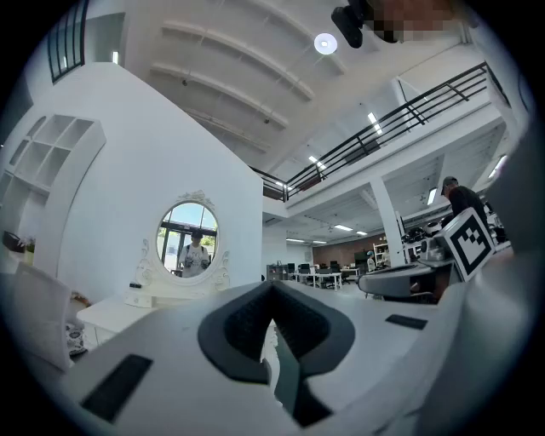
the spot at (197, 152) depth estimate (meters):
1.059
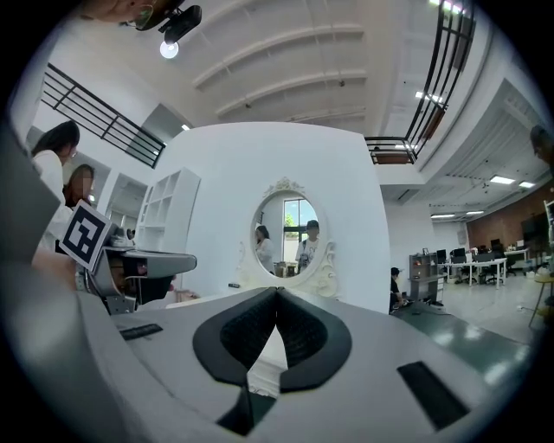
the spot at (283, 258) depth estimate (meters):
0.808
